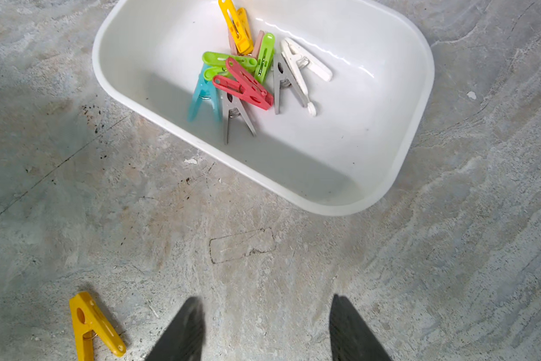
(1) Of the red clothespin at pixel (242, 88) and the white clothespin at pixel (306, 59), which would the gripper's fingertips have to travel a shorter distance to reach?
Solution: the red clothespin
(2) From the camera's view, to reach the white rounded-rectangular plastic storage box at pixel (329, 160), which way must the red clothespin at pixel (242, 88) travel horizontally?
Solution: right
(3) Which vertical direction in the frame gets the white clothespin at pixel (306, 59) over to the white rounded-rectangular plastic storage box at pixel (329, 160)?
Solution: down
